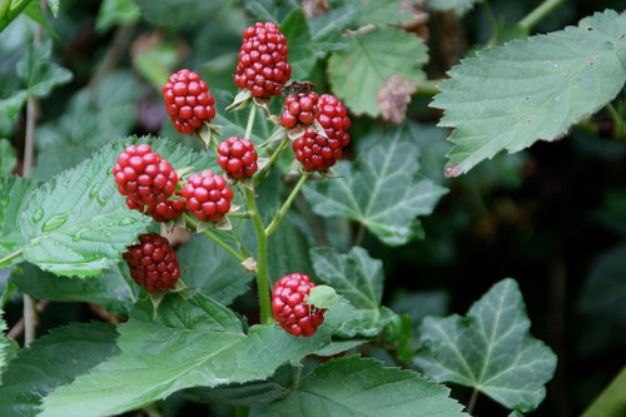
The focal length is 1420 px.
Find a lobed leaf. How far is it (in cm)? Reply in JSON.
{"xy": [490, 350], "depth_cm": 41.0}
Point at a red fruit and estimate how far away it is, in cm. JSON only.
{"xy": [263, 60], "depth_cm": 35.7}
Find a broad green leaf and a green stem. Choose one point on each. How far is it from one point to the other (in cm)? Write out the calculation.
Broad green leaf: pixel (88, 213), depth ≈ 35.9 cm
Green stem: pixel (261, 257), depth ≈ 35.8 cm
Difference in the image plane ≈ 4.5 cm
Depth difference = 35.9 − 35.8 = 0.1 cm
Distance = √(difference in the image plane² + depth difference²) = √(4.5² + 0.1²) = 4.5 cm
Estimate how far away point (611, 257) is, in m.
0.582
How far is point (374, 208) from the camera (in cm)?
44.6
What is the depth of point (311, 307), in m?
0.340
